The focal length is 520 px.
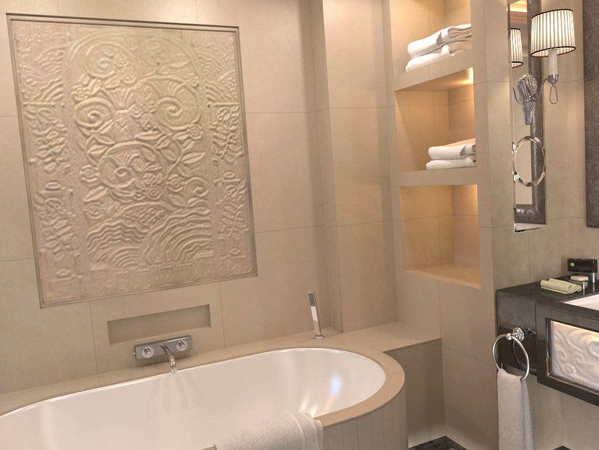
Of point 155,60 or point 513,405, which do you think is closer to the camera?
point 513,405

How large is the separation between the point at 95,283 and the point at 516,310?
1943 mm

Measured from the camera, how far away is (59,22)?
2.39 m

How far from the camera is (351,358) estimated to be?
2607 mm

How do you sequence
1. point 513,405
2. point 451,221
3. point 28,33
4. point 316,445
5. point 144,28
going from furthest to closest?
point 451,221, point 144,28, point 28,33, point 513,405, point 316,445

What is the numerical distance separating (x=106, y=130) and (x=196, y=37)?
667 mm

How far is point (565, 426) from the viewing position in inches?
101

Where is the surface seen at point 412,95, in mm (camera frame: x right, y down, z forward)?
(633, -725, 2917)

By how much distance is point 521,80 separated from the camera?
2.33m

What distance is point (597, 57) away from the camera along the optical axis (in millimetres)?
2267

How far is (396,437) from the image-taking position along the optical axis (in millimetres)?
2063

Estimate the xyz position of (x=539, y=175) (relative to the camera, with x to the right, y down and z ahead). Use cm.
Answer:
(112, -23, 241)

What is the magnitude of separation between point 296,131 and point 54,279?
1446 mm

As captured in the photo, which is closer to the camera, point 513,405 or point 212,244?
point 513,405

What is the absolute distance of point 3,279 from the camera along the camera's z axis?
233cm

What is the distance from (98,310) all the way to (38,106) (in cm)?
98

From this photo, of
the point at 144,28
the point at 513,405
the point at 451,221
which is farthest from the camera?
the point at 451,221

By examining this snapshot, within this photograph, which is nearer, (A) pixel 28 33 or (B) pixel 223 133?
(A) pixel 28 33

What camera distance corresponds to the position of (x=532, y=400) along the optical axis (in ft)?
8.13

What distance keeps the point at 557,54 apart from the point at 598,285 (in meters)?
1.03

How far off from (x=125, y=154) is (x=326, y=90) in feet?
3.60

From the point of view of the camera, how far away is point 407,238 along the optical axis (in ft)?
9.71

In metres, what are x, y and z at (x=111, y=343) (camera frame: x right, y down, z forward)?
(-0.93, 0.58, 2.57)
